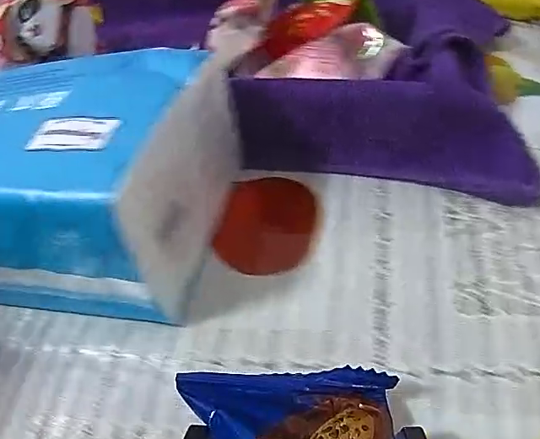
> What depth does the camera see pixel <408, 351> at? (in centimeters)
13.9 centimeters
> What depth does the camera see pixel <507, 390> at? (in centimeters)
12.5 centimeters
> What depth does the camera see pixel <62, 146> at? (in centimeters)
13.5 centimeters
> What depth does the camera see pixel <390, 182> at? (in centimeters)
19.8 centimeters
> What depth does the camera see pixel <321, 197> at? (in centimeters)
19.6 centimeters
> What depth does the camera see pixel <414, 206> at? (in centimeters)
18.6 centimeters
